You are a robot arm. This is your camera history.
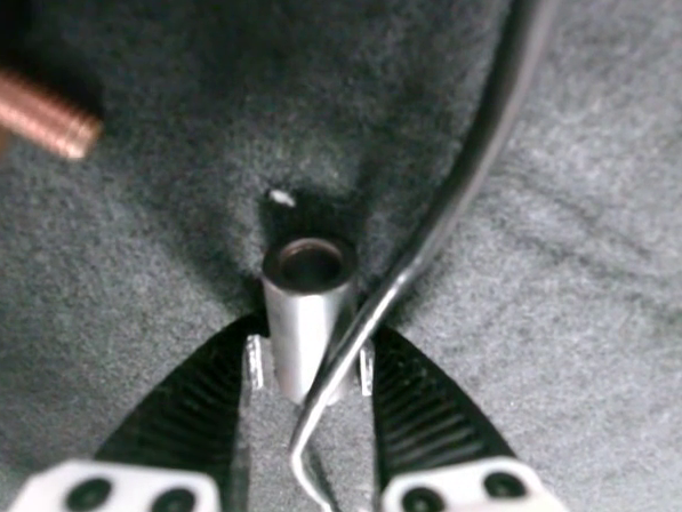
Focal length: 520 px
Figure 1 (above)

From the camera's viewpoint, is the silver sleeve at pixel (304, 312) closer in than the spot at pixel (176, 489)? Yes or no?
No.
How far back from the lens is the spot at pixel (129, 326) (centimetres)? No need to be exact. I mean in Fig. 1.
16
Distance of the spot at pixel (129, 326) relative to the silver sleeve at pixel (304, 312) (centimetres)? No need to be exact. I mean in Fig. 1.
8
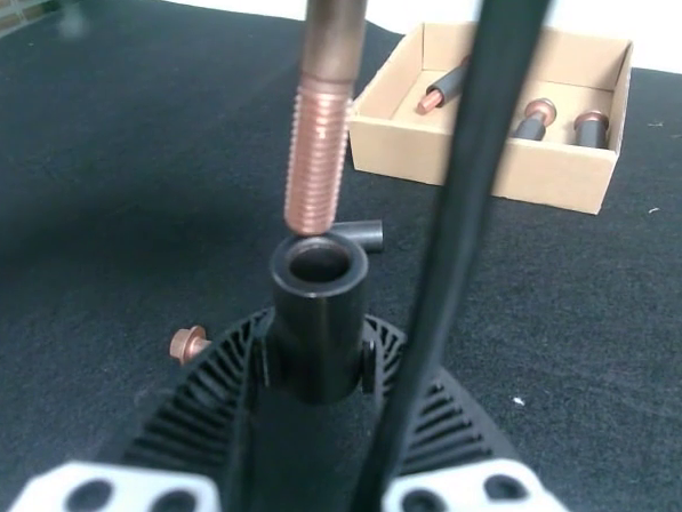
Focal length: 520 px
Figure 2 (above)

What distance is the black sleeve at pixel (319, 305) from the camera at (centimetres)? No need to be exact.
10
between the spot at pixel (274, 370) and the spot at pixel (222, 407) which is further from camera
spot at pixel (274, 370)
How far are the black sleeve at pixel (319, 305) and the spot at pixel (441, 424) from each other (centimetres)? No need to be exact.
3
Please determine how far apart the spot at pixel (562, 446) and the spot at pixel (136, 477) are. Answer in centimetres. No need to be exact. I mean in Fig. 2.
18
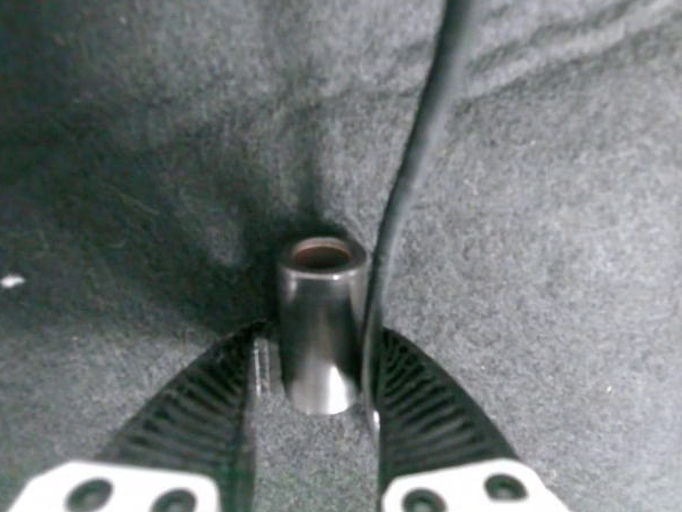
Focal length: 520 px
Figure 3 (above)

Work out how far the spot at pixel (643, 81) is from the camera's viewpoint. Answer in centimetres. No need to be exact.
14
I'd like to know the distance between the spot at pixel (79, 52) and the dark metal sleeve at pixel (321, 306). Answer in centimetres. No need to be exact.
9
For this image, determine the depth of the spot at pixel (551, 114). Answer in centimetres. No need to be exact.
14
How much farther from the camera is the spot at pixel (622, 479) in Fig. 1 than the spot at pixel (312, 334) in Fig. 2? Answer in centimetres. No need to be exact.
6
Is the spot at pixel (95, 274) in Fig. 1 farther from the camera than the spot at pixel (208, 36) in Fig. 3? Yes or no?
Yes.
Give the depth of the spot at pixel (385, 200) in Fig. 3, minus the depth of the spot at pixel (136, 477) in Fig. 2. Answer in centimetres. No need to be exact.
7
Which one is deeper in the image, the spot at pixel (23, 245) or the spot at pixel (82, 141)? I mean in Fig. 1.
spot at pixel (23, 245)
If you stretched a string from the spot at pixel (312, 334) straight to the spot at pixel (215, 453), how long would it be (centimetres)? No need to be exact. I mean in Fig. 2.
3
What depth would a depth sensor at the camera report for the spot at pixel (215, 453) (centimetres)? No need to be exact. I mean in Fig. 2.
9
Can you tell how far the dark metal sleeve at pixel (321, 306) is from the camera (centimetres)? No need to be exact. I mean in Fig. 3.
11
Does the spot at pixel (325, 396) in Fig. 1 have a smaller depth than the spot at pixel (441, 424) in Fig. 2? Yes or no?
No.
